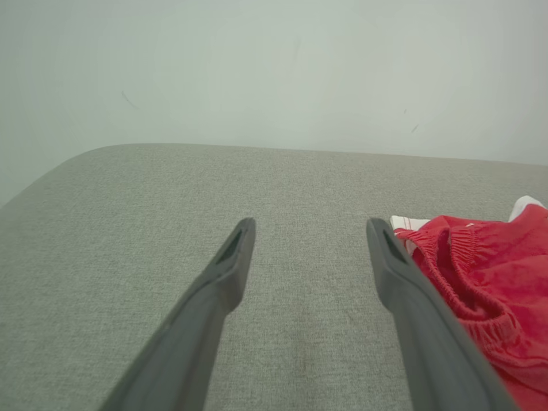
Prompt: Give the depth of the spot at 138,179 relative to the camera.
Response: 34.9 centimetres

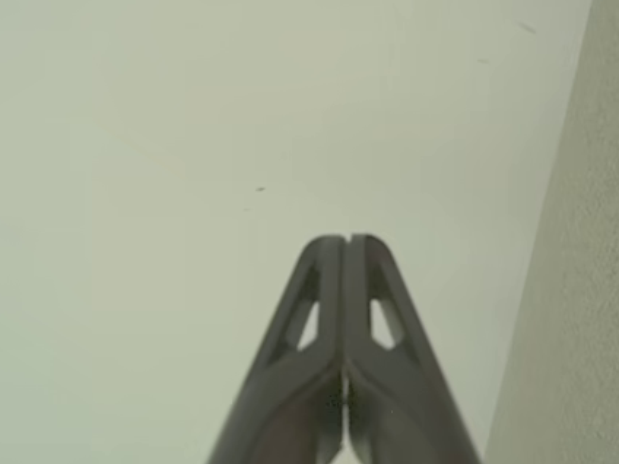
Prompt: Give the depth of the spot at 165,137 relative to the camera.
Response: 67.3 centimetres

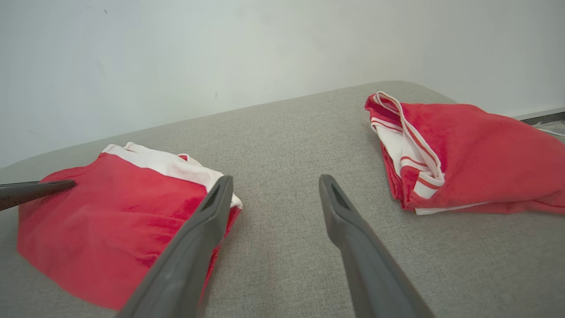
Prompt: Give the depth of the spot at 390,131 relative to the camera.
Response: 24.7 centimetres

